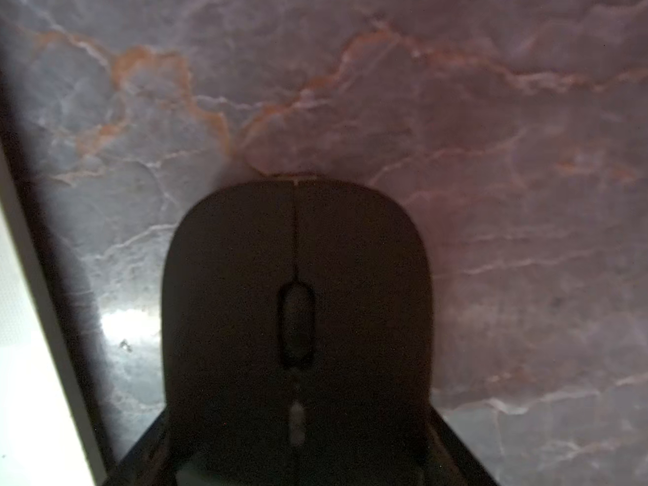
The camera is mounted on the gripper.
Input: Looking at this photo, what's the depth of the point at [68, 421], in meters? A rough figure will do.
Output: 0.08 meters
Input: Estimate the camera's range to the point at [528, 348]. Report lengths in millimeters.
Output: 97 millimeters
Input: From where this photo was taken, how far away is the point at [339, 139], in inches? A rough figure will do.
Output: 3 inches
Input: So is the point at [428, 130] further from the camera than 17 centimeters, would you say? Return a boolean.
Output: false
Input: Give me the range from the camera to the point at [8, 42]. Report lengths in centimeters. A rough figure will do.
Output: 6 centimeters
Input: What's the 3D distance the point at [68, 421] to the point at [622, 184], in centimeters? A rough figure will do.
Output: 15 centimeters
